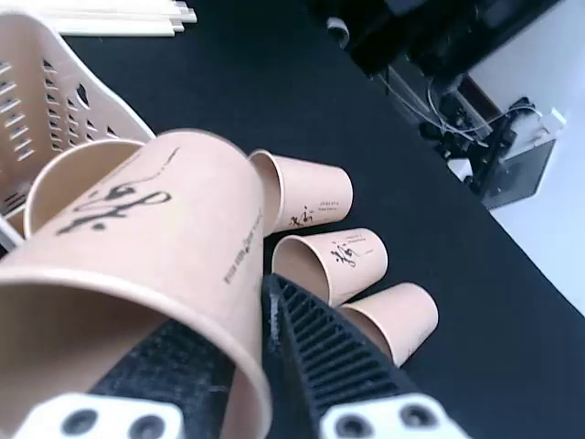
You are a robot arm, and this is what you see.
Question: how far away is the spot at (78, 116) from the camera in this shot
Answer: Estimated at 23.8 centimetres.

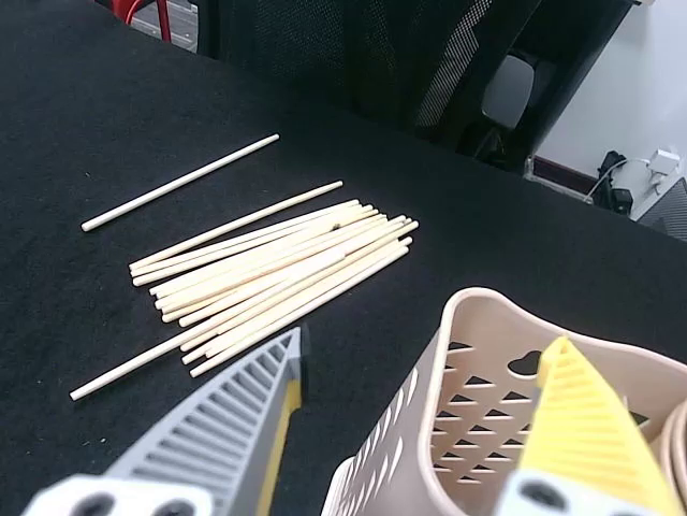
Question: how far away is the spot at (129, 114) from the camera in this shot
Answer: Estimated at 47.3 centimetres.

